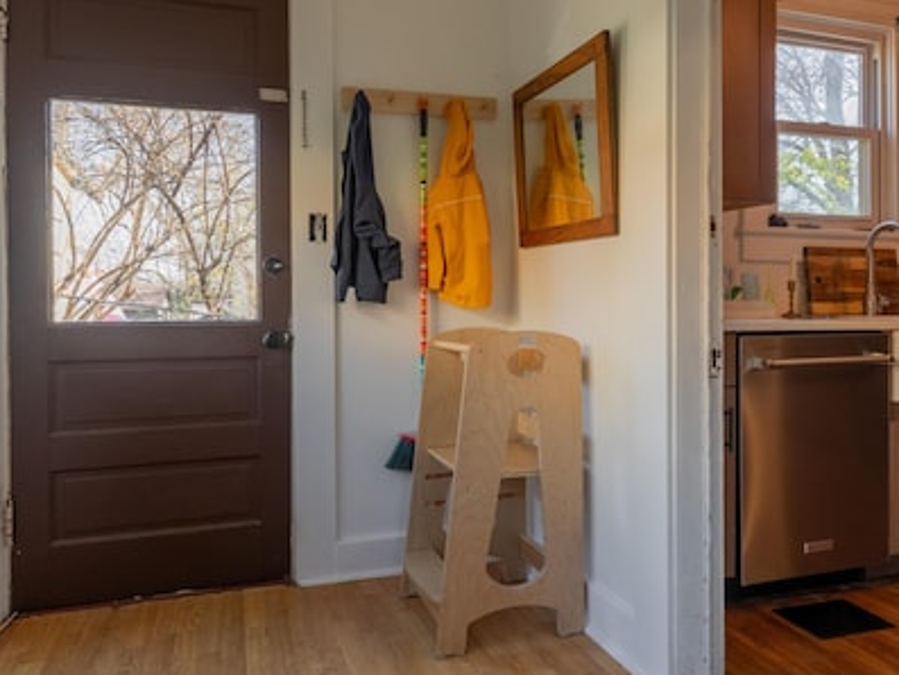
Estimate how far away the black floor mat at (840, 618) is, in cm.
230.8
